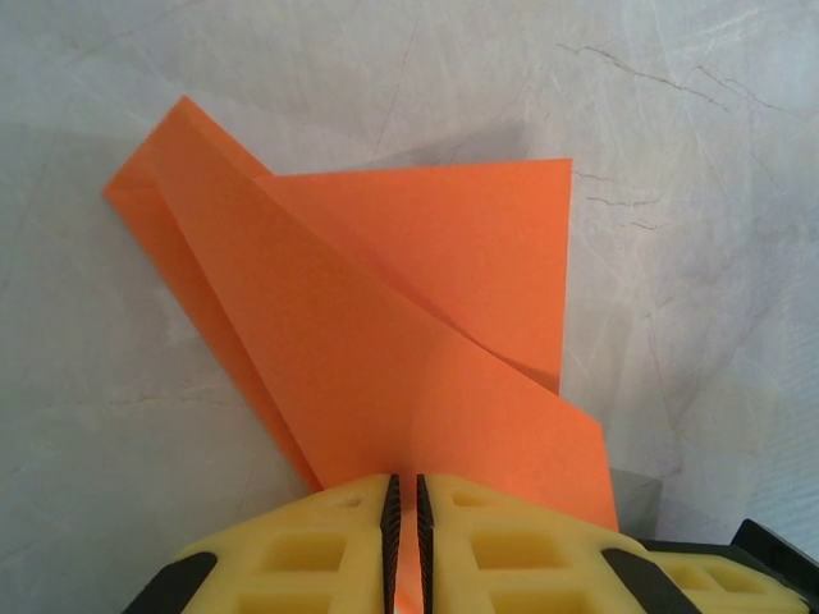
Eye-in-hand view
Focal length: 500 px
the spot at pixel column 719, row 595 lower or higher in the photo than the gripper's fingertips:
lower
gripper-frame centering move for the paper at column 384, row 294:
left by 0.4 centimeters / up by 3.8 centimeters
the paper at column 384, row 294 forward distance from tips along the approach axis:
0.8 centimeters
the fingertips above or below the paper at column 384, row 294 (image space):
below
